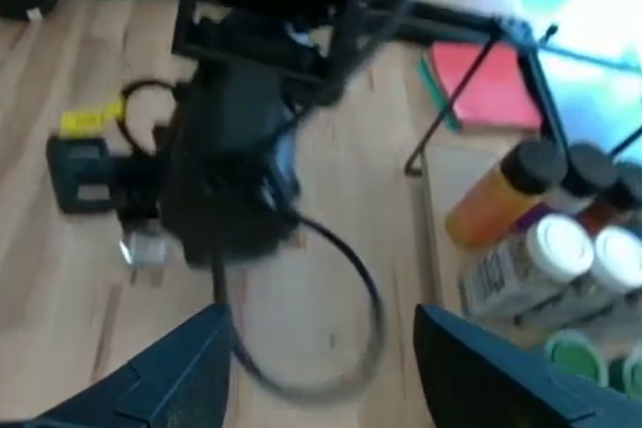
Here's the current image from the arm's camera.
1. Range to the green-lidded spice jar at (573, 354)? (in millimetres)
The depth is 298 millimetres.
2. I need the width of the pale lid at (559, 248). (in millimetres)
It's about 45 millimetres across.
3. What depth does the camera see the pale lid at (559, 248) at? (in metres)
Somewhere near 0.336 metres.
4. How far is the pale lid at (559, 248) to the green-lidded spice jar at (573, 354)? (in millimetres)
The distance is about 77 millimetres.
